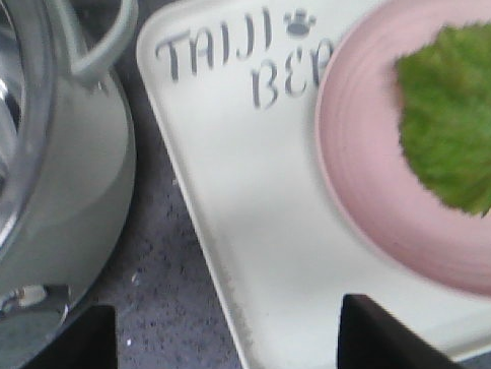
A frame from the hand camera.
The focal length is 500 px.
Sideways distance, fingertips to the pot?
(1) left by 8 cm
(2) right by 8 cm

1

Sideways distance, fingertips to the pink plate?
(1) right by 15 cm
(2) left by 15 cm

1

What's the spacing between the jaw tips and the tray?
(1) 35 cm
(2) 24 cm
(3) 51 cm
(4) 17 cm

2

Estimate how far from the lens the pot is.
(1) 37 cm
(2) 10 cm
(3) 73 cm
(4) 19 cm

4

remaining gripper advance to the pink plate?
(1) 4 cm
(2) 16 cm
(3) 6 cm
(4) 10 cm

2

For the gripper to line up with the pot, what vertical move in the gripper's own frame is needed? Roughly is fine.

up by 2 cm

